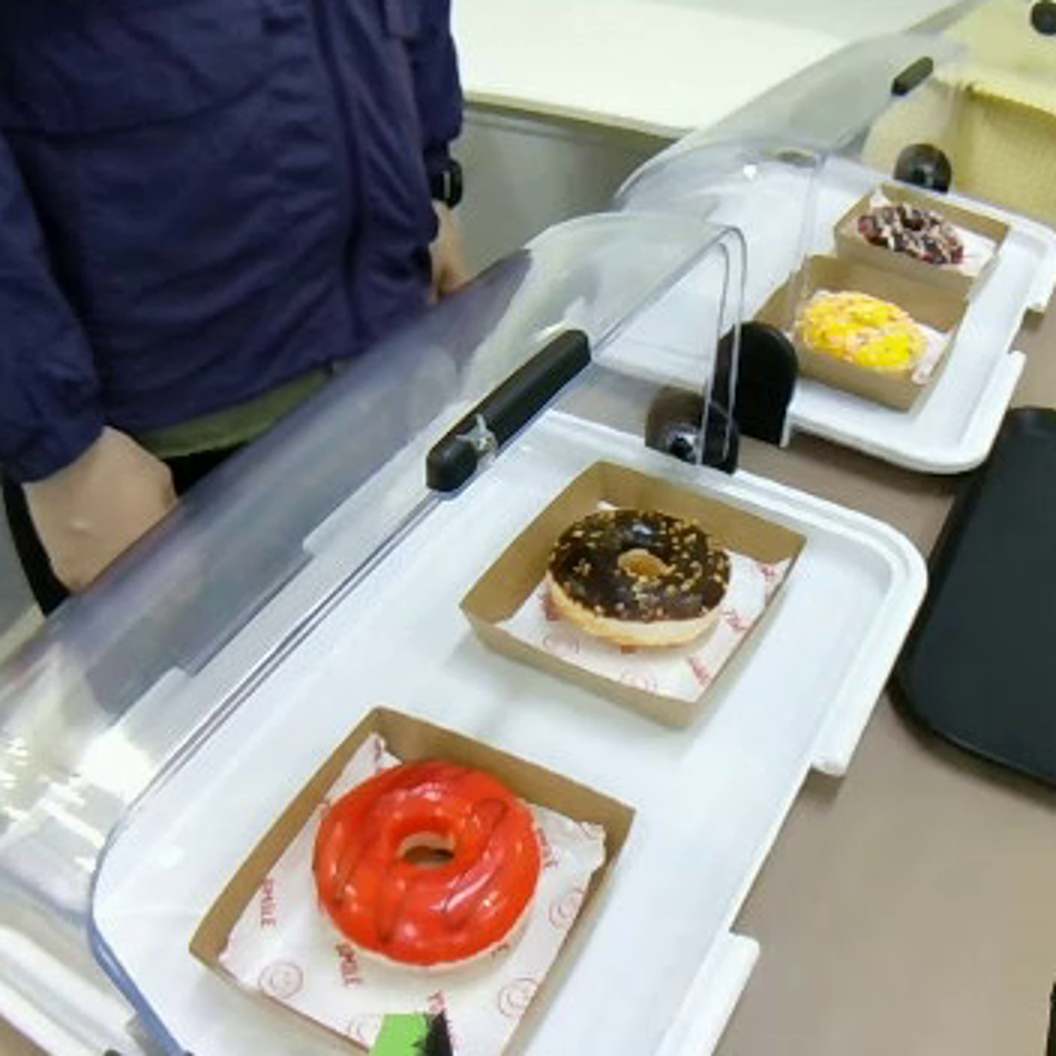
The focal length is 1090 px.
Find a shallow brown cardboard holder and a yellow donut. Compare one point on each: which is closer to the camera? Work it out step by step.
Shallow brown cardboard holder: pixel (613, 484), depth ≈ 60.4 cm
Yellow donut: pixel (859, 331), depth ≈ 73.2 cm
Comparison: 60.4 < 73.2
Answer: shallow brown cardboard holder
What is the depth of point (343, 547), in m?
0.33
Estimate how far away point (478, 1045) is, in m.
0.40
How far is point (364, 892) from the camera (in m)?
0.41
